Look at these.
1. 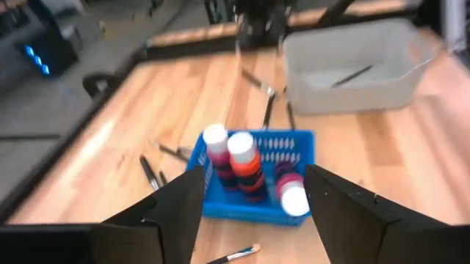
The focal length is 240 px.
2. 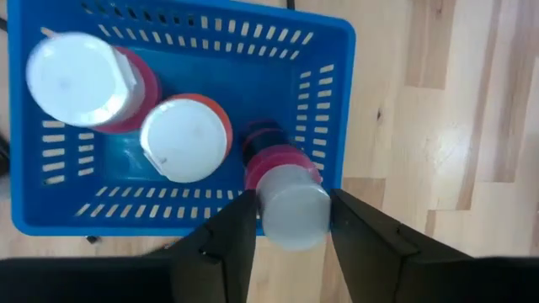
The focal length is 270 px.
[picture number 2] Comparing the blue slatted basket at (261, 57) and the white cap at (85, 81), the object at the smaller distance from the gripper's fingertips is the white cap.
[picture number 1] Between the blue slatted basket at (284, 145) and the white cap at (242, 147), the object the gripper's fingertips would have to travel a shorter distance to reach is the white cap.
